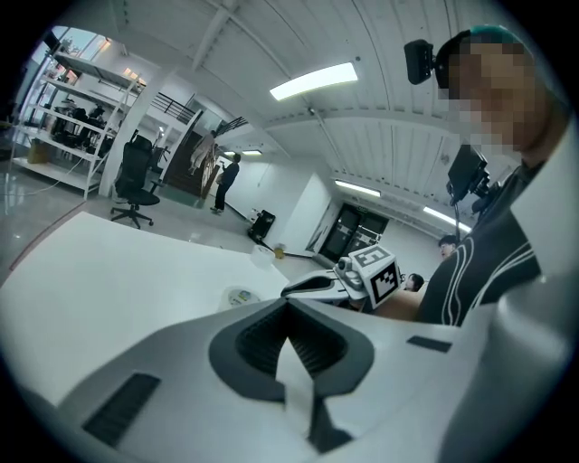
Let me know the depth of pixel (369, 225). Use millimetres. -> 4089
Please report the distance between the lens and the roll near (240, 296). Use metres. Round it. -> 0.29
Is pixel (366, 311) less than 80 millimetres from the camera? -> No
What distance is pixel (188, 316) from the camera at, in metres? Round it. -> 0.21
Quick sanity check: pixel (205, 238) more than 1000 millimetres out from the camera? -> Yes
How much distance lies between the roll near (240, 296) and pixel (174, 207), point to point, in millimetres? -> 3206
